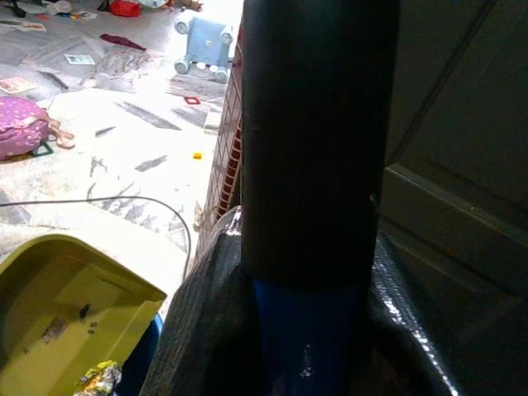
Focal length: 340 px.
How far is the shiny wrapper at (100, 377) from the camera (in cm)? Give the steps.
Real size ≈ 6.0 cm
Opposite edges: (80, 377), (120, 377)
Size in pixels = 120 - 80 = 40 px
Distance from the camera = focal length × real size / size in pixels = 340 × 6.0 / 40 = 51.0 cm
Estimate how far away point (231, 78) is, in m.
0.59
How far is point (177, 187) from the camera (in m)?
1.24
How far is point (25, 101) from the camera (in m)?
1.20
